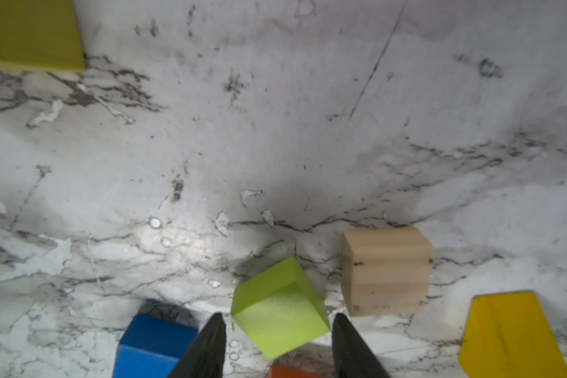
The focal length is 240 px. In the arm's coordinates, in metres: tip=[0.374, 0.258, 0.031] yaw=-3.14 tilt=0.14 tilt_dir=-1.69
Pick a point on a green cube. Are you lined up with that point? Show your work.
Green cube: pixel (281, 311)
Going straight down, the gripper lands at: (277, 327)
Offset right in the image ~ 0.001 m
Offset up in the image ~ 0.007 m
Image right, in the arm's axes = (cos(yaw), sin(yaw)) = (cos(-3.14), sin(-3.14)) = (-1.000, -0.002)
Image up, in the arm's axes = (-sin(yaw), cos(yaw)) = (0.002, -1.000)
Move = offset right * image right + offset up * image up = 0.001 * (-1.000, -0.002) + 0.007 * (0.002, -1.000) = (-0.001, -0.007) m
Goal = tip + move = (0.374, 0.258) + (-0.001, -0.007) = (0.373, 0.251) m
Length of the move = sqrt((-0.001)**2 + (-0.007)**2) = 0.007 m
Lined up (within 0.02 m)? 0.007 < 0.02, so yes
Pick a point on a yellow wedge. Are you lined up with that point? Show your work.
Yellow wedge: pixel (516, 352)
Going straight down, the gripper lands at: (277, 327)
Offset right in the image ~ 0.102 m
Offset up in the image ~ -0.016 m
Image right, in the arm's axes = (cos(yaw), sin(yaw)) = (cos(-3.14), sin(-3.14)) = (-1.000, -0.002)
Image up, in the arm's axes = (-sin(yaw), cos(yaw)) = (0.002, -1.000)
Move = offset right * image right + offset up * image up = 0.102 * (-1.000, -0.002) + (-0.016) * (0.002, -1.000) = (-0.102, 0.016) m
Goal = tip + move = (0.374, 0.258) + (-0.102, 0.016) = (0.272, 0.274) m
Length of the move = sqrt((-0.102)**2 + 0.016**2) = 0.103 m
Lined up (within 0.02 m)? 0.103 >= 0.02, so no
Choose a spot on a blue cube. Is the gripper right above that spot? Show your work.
Blue cube: pixel (150, 352)
Going straight down, the gripper lands at: (277, 327)
Offset right in the image ~ -0.053 m
Offset up in the image ~ -0.014 m
Image right, in the arm's axes = (cos(yaw), sin(yaw)) = (cos(-3.14), sin(-3.14)) = (-1.000, -0.002)
Image up, in the arm's axes = (-sin(yaw), cos(yaw)) = (0.002, -1.000)
Move = offset right * image right + offset up * image up = -0.053 * (-1.000, -0.002) + (-0.014) * (0.002, -1.000) = (0.053, 0.014) m
Goal = tip + move = (0.374, 0.258) + (0.053, 0.014) = (0.427, 0.272) m
Length of the move = sqrt(0.053**2 + 0.014**2) = 0.055 m
Lined up (within 0.02 m)? 0.055 >= 0.02, so no
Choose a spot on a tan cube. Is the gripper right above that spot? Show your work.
Tan cube: pixel (387, 271)
Going straight down, the gripper lands at: (277, 327)
Offset right in the image ~ 0.041 m
Offset up in the image ~ 0.023 m
Image right, in the arm's axes = (cos(yaw), sin(yaw)) = (cos(-3.14), sin(-3.14)) = (-1.000, -0.002)
Image up, in the arm's axes = (-sin(yaw), cos(yaw)) = (0.002, -1.000)
Move = offset right * image right + offset up * image up = 0.041 * (-1.000, -0.002) + 0.023 * (0.002, -1.000) = (-0.041, -0.023) m
Goal = tip + move = (0.374, 0.258) + (-0.041, -0.023) = (0.333, 0.235) m
Length of the move = sqrt((-0.041)**2 + (-0.023)**2) = 0.047 m
Lined up (within 0.02 m)? 0.047 >= 0.02, so no
